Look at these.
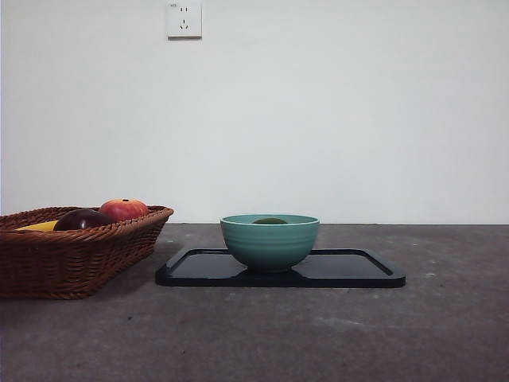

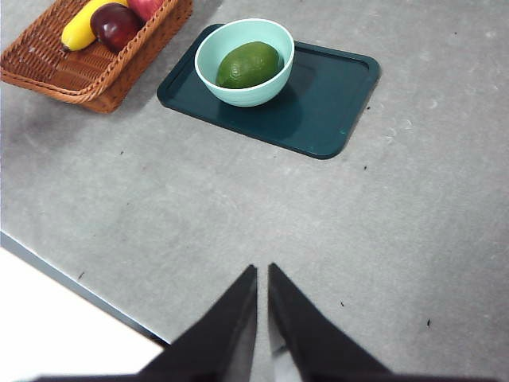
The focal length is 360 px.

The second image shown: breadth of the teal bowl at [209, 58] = 0.117 m
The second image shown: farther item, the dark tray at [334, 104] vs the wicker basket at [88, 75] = the wicker basket
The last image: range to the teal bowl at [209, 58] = 0.448 m
